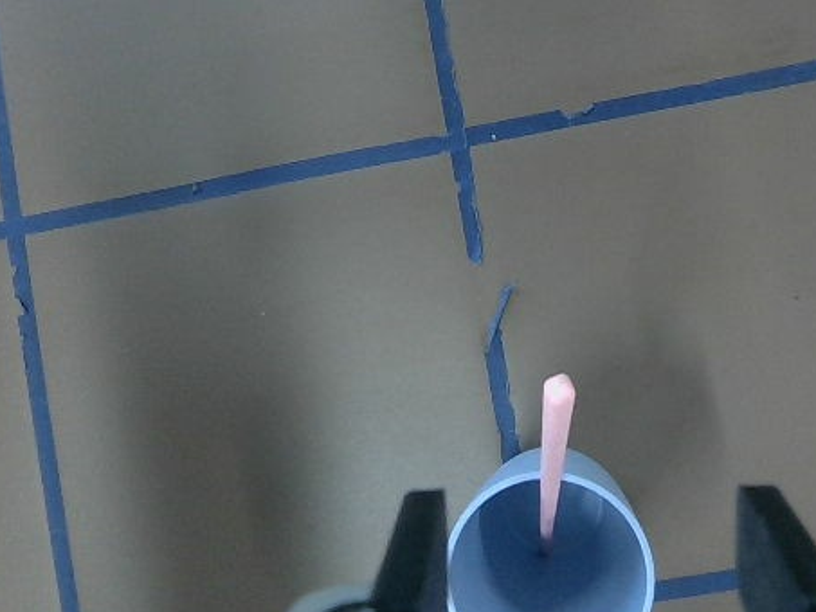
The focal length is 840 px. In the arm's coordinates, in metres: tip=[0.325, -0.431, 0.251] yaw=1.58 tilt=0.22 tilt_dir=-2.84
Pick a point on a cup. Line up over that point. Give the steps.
Cup: pixel (573, 602)
Going straight down, the gripper lands at: (589, 398)
Error right in the image ≈ -0.009 m
Error up in the image ≈ -0.085 m
Image right, in the arm's axes = (cos(yaw), sin(yaw)) = (cos(1.58), sin(1.58)) = (-0.009, 1.000)
Image up, in the arm's axes = (-sin(yaw), cos(yaw)) = (-1.000, -0.009)
Move = error right × image right + error up × image up = -0.009 × (-0.009, 1.000) + (-0.085) × (-1.000, -0.009) = (0.085, -0.008) m
Target = tip + move = (0.325, -0.431) + (0.085, -0.008) = (0.410, -0.439) m
Length of the move = √(0.085² + (-0.008)²) = 0.085 m
Already lined up (within 0.02 m)? 0.085 ≥ 0.02, so no
